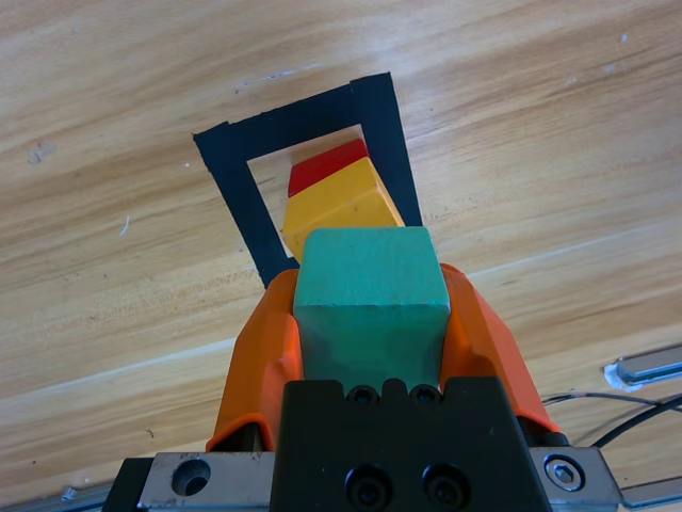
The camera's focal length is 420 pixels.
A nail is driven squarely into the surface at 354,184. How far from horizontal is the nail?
1 deg

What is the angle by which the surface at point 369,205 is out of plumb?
85 deg

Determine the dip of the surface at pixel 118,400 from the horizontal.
0 deg

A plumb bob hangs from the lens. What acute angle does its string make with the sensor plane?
59 deg

